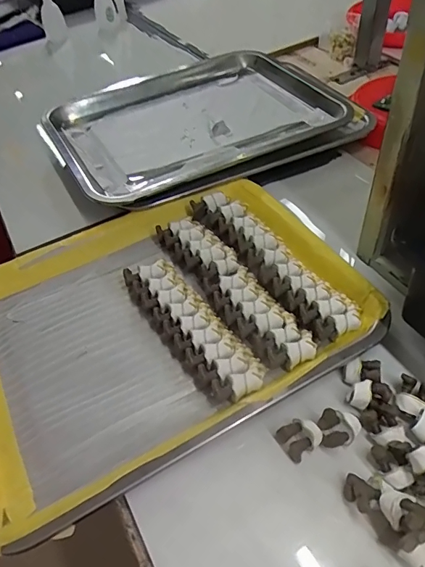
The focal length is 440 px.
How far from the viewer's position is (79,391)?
1.160ft

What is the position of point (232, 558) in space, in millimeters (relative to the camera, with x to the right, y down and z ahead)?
(12, 171, 276)

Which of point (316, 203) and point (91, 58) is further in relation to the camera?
point (91, 58)

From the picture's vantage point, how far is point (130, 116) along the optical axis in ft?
2.005

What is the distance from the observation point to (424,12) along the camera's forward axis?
0.265m

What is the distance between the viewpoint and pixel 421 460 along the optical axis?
0.270 metres

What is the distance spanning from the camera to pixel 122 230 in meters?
0.473

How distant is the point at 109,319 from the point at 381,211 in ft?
0.842

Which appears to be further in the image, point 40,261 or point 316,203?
point 316,203

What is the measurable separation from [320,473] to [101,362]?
19.2 cm

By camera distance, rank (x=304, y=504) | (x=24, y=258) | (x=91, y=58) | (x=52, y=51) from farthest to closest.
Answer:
(x=91, y=58), (x=52, y=51), (x=24, y=258), (x=304, y=504)

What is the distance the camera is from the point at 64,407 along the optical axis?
0.347 meters

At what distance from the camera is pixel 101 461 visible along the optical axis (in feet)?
1.039

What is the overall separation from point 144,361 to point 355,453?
6.97 inches

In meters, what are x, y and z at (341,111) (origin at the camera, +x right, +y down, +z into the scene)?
(0.163, -0.218, 0.561)

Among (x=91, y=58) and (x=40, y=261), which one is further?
(x=91, y=58)

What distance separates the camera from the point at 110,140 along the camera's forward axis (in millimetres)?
567

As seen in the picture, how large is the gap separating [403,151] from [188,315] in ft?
0.698

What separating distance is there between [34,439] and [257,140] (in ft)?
1.355

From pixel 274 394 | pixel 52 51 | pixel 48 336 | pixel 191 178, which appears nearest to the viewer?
pixel 274 394

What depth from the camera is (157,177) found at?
51.2 centimetres

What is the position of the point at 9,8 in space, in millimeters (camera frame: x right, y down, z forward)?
(-537, -729, 1174)

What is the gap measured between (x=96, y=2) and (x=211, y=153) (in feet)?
1.986
